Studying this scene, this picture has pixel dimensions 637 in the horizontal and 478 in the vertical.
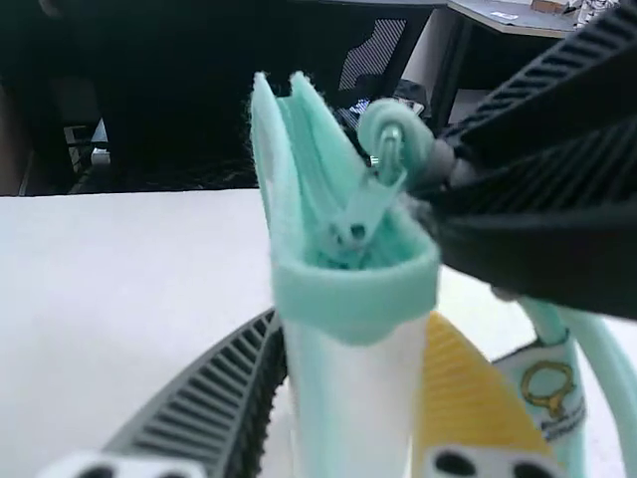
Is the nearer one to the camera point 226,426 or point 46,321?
point 226,426

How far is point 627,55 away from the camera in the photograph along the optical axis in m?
0.077

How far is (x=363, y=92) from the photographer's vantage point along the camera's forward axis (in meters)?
0.697

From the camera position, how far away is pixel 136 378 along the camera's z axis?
290 mm

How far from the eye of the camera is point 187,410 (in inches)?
3.56

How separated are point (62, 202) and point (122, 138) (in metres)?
0.262

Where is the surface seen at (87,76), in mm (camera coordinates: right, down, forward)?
(-292, -204, 567)

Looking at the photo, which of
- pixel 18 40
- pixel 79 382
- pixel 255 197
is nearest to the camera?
pixel 79 382

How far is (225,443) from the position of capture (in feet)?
0.271

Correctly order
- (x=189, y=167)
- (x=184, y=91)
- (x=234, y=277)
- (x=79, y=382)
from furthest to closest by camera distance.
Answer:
1. (x=189, y=167)
2. (x=184, y=91)
3. (x=234, y=277)
4. (x=79, y=382)

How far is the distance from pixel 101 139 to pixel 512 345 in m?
0.649

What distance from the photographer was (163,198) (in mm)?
455

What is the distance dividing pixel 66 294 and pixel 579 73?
358 mm

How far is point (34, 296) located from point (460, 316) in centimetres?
33.0

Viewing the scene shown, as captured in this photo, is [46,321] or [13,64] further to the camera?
[13,64]

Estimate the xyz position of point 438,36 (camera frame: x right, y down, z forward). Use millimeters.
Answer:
(550, -938, 2093)

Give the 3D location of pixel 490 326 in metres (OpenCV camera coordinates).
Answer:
(0.139, 0.071, 0.367)

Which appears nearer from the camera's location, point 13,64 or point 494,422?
point 494,422

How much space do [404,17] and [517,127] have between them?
0.575 meters

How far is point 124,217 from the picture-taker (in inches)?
16.62

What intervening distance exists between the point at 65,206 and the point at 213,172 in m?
0.317

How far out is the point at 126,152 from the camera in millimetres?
681

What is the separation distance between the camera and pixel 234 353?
108 millimetres
